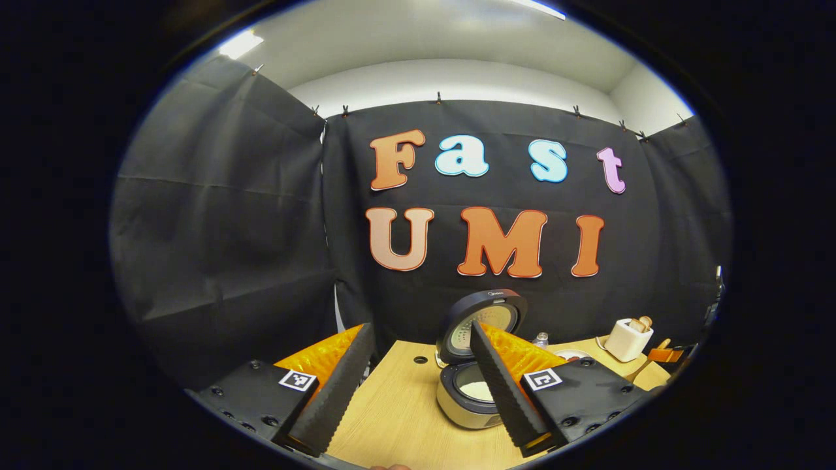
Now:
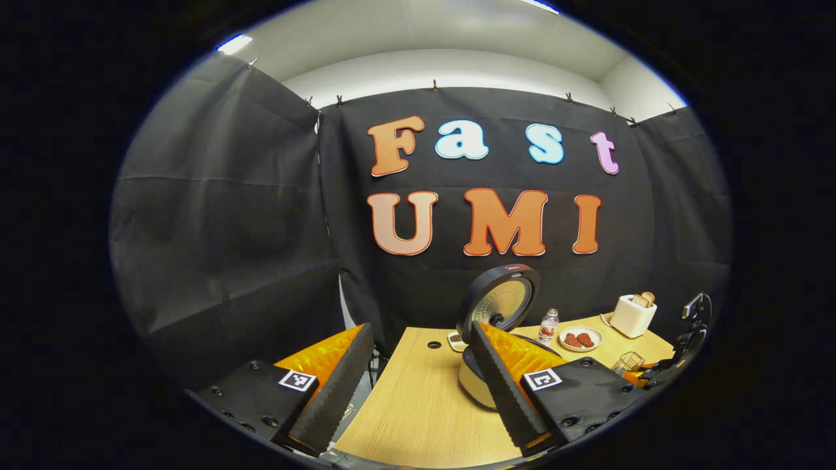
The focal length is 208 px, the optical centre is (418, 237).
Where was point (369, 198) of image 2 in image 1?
[368, 212]
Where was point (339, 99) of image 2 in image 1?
[345, 109]
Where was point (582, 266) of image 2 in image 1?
[579, 289]
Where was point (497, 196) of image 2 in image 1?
[494, 216]
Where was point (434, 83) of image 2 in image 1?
[438, 96]
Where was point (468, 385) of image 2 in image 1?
[443, 402]
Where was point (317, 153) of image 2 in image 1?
[320, 163]
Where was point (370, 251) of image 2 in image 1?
[367, 263]
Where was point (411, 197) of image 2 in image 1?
[408, 213]
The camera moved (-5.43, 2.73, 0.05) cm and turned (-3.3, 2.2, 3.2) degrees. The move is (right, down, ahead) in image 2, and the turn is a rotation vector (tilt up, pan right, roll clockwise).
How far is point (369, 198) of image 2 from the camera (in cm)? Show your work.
In image 1: (368, 212)
Lens distortion: small
With the camera's turn undone = (368, 212) rotated by (3.3, -2.2, -3.2) degrees = (357, 203)
Shift in x = 357 - 369 = -12 px
Pixels from centre = 357 - 418 = -61 px
Depth = (focal length * move right - pixels from centre * move ahead) / shift = (208 * (-5.43) - (-61) * 0.05) / (-12) = (-1129.44 - (-3.05)) / (-12) = -1126.39 / (-12) = 93.9 cm
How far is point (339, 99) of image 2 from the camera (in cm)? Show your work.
In image 1: (345, 109)
Lens distortion: too large to triangulate
Estimated depth: about 90.1 cm
